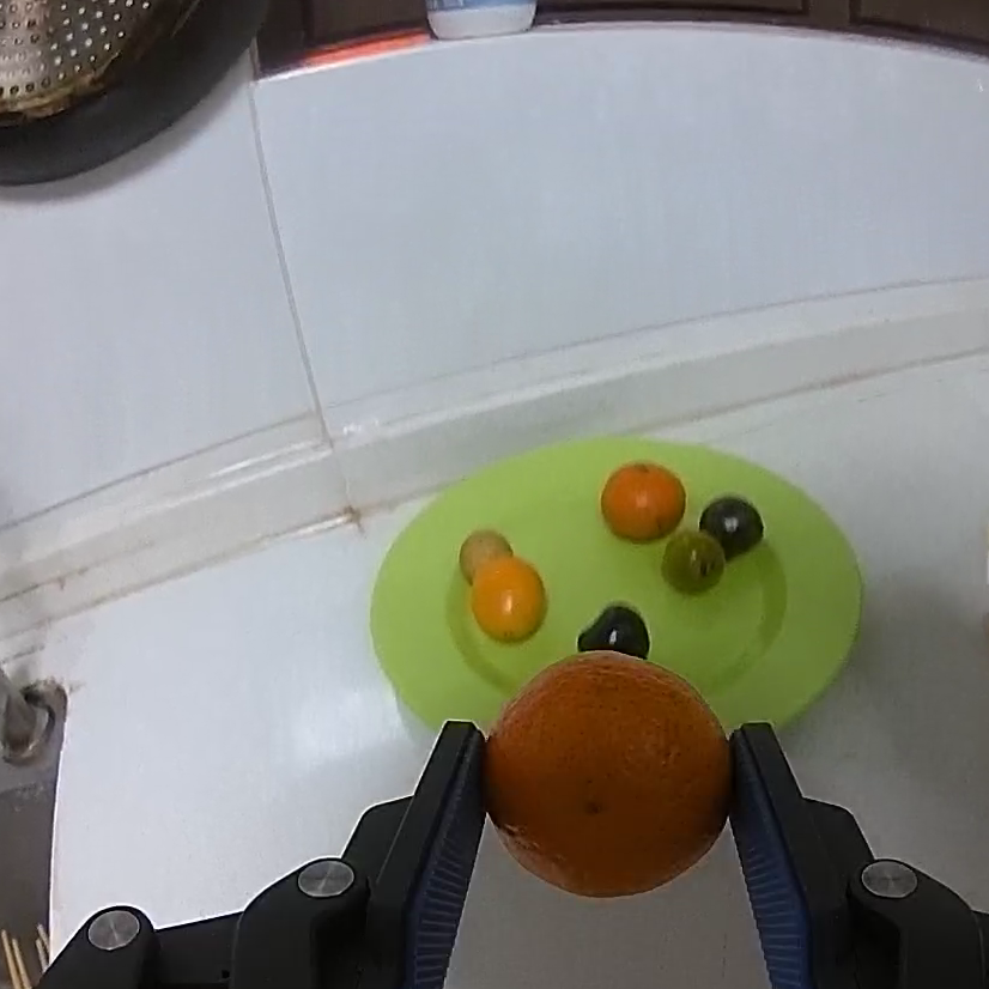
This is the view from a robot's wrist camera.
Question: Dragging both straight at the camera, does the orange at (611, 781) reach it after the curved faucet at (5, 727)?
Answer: no

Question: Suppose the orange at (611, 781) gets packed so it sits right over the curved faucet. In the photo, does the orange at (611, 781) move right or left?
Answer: left

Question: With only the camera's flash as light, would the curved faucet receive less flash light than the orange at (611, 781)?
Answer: yes

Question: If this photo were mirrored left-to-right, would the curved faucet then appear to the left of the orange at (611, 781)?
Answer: no

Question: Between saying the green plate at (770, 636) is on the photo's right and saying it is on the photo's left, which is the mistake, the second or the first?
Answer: the second

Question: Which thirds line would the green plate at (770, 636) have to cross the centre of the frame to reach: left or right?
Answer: left

